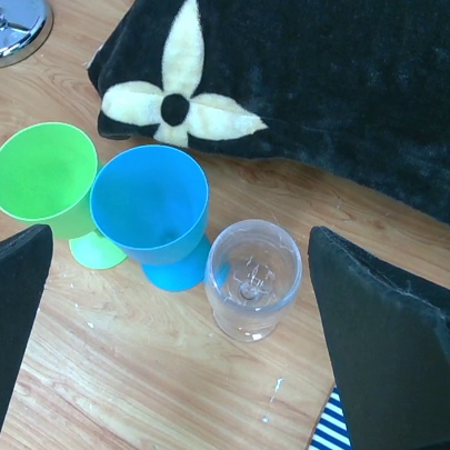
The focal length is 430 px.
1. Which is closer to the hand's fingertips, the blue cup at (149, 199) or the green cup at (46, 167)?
Looks like the blue cup.
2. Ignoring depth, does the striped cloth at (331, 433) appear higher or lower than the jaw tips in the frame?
In the frame, the striped cloth at (331, 433) appears lower than the jaw tips.
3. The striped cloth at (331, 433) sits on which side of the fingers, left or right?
Right, as far as I can tell.
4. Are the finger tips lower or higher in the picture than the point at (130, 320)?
In the picture, the finger tips appear higher than the point at (130, 320).
